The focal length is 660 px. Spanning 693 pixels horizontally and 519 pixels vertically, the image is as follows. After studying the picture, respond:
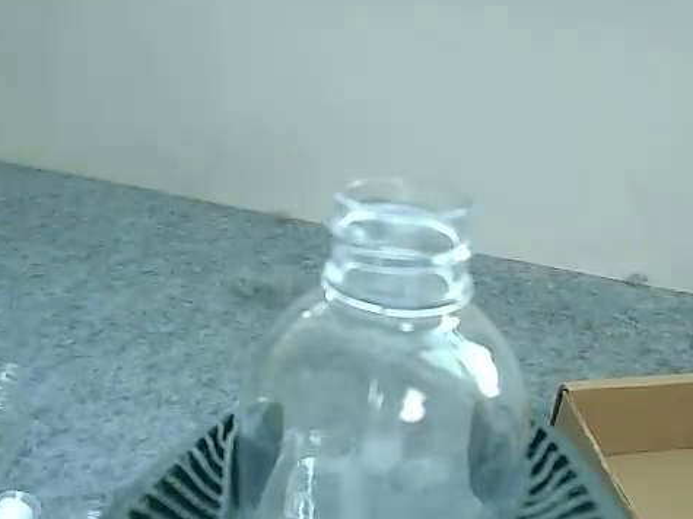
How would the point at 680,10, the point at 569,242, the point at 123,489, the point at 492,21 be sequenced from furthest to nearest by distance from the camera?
1. the point at 569,242
2. the point at 492,21
3. the point at 680,10
4. the point at 123,489

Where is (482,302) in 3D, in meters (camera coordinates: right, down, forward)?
(0.087, 0.027, 0.417)

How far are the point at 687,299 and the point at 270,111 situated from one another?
31.7cm

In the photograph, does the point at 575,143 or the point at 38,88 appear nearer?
the point at 575,143

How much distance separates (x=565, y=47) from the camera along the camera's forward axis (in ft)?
1.312

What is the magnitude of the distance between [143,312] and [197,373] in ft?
0.237

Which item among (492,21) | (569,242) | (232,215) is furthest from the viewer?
(232,215)

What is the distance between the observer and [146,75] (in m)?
0.520

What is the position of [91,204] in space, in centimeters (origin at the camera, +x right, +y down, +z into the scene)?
(-20.5, -4.4, 53.6)

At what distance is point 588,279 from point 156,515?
0.404 m

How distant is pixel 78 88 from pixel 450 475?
1.765ft

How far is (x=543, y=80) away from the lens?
0.413 metres

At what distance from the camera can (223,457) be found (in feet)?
0.352

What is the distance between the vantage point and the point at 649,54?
1.262 feet

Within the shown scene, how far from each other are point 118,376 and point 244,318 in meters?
0.081

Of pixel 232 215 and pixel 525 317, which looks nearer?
pixel 525 317

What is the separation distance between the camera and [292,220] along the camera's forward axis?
0.520 m

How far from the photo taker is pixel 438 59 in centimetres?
43.1

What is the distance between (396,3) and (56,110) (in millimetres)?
313

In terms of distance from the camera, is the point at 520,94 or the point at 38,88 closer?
the point at 520,94

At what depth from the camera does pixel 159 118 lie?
53.2 centimetres

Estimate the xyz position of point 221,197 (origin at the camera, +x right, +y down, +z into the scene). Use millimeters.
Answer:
(-103, -51, 544)

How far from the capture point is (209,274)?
1.443 ft
